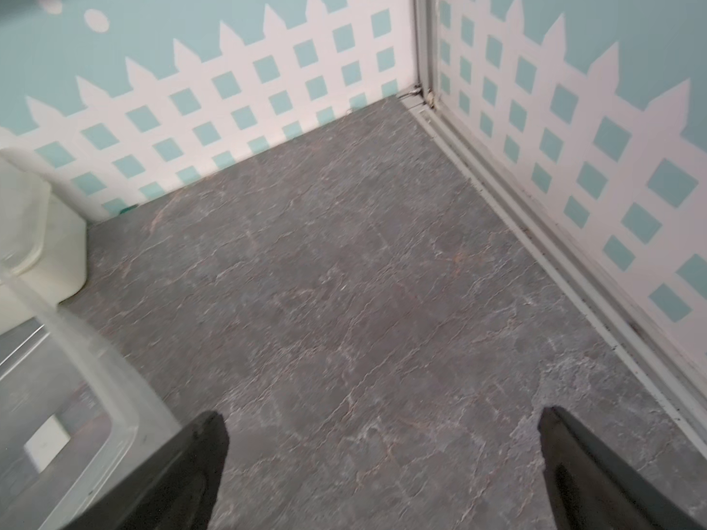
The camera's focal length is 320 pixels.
which nearer the spot at pixel (x=677, y=37) or the spot at pixel (x=292, y=61): The spot at pixel (x=677, y=37)
estimated depth of the spot at pixel (x=129, y=283): 0.444m
depth at the spot at pixel (x=373, y=57): 0.515m
Euclidean the spot at pixel (x=659, y=270)–the spot at pixel (x=373, y=57): 0.472m
true distance the spot at pixel (x=348, y=480) to the spot at pixel (x=501, y=330): 0.182m
